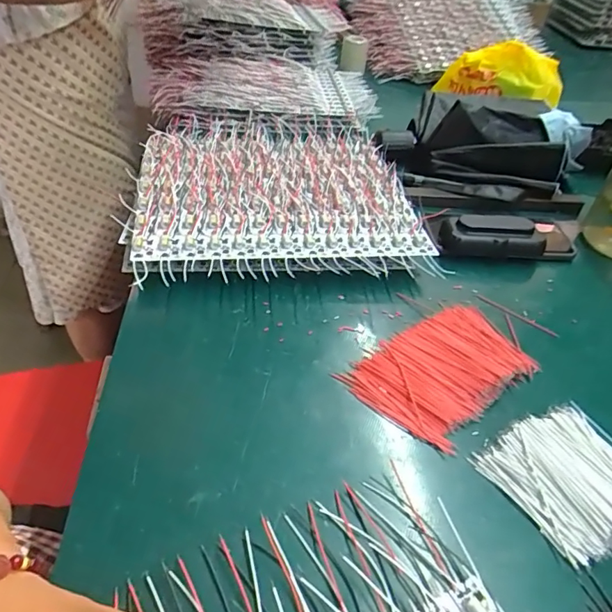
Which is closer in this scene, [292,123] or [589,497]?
[589,497]

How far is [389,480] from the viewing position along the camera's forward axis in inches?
12.67

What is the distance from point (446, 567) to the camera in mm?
282

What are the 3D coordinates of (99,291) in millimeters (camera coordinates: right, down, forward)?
(-367, -27, 865)

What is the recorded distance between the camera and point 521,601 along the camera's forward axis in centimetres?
27.7

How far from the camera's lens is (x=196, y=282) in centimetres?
45.5

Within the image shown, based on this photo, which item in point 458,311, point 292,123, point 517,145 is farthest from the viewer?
point 292,123

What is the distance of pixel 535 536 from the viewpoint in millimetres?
305

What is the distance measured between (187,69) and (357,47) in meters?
0.327

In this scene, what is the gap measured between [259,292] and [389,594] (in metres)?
0.265

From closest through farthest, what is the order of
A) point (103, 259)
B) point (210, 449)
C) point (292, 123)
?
1. point (210, 449)
2. point (292, 123)
3. point (103, 259)

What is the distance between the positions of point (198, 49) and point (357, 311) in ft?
2.073

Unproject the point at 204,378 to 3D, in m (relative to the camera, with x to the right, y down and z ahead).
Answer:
(-0.078, 0.056, 0.372)

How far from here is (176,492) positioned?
0.301m

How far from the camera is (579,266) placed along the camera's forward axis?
0.524m

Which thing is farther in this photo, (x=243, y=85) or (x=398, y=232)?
(x=243, y=85)

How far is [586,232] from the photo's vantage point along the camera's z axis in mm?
589

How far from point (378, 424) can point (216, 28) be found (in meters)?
0.774

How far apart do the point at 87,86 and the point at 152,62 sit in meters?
0.237

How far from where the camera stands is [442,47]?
2.919ft

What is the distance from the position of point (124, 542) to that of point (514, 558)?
9.13 inches

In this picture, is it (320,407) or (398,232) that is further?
(398,232)

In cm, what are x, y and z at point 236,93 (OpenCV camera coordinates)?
(-10.4, -31.5, 72.0)
